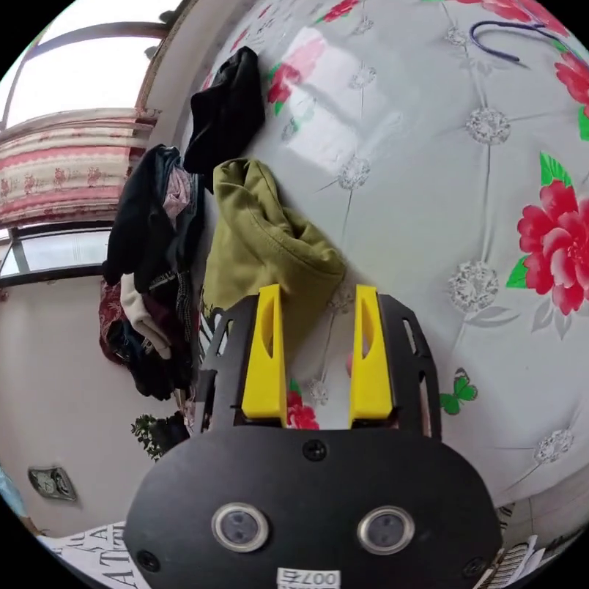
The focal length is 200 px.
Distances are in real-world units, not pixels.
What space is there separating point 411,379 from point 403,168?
13.9 centimetres

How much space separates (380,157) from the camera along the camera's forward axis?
130mm

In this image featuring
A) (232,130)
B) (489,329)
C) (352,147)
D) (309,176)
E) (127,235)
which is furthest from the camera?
(127,235)

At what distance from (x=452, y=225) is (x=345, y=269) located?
0.297 ft

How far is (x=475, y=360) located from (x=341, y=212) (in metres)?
0.152

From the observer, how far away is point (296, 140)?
203 mm

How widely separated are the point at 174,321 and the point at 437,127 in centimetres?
81.1

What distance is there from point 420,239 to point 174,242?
0.484 metres

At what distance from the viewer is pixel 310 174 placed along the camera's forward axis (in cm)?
18.9

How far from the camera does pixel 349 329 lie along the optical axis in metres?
0.171

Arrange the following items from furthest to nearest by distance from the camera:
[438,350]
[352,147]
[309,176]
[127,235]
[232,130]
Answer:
[127,235], [232,130], [309,176], [352,147], [438,350]

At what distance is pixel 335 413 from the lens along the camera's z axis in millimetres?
189

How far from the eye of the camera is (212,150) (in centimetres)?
30.9

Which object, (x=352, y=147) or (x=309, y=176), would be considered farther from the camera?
(x=309, y=176)

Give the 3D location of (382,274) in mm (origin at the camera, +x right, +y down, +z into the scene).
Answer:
(65, -15, 143)

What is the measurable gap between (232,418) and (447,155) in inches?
7.11

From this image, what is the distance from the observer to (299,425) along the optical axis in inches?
8.70

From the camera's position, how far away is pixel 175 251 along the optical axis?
469 millimetres

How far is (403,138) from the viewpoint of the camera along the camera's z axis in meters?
0.112

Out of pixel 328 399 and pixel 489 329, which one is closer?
pixel 489 329

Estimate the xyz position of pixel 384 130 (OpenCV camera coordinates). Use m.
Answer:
(0.069, -0.131, 0.122)

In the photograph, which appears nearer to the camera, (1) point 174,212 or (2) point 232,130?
(2) point 232,130

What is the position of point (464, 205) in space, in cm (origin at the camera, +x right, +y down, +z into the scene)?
(10.3, -5.5, 9.1)
